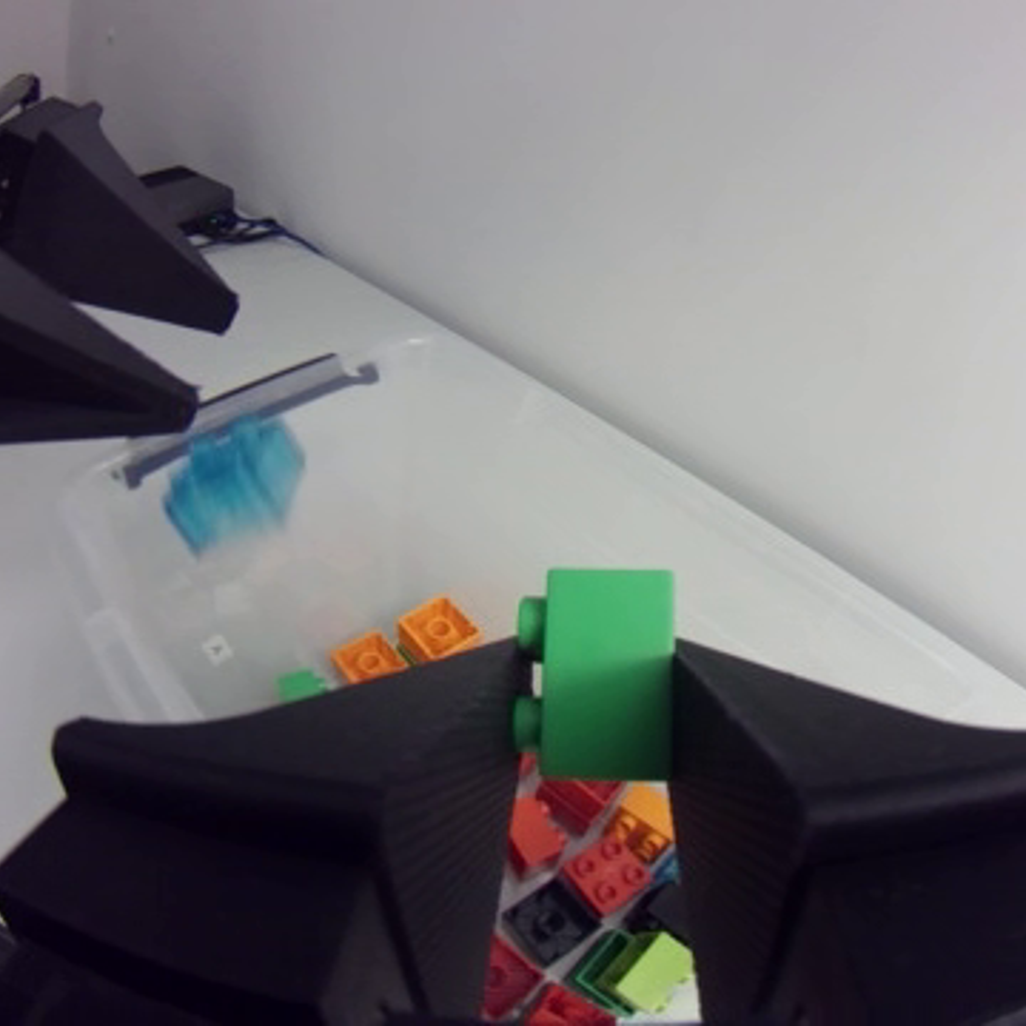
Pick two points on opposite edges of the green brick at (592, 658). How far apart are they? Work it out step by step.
Actual span ≈ 3.1 cm
Endpoints: (590, 778), (595, 567)
Span in the image = √((595 - 590)² + (778 - 567)²) = 211 px
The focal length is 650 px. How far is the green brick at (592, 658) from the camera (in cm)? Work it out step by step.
Depth = focal length × actual span / span in the image = 650 × 3.1 / 211 = 9.5 cm
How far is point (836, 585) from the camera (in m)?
0.47
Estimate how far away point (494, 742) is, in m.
0.07
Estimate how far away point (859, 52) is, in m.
0.33
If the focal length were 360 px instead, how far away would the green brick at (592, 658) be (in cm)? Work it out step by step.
Depth = focal length × actual span / span in the image = 360 × 3.1 / 211 = 5.3 cm
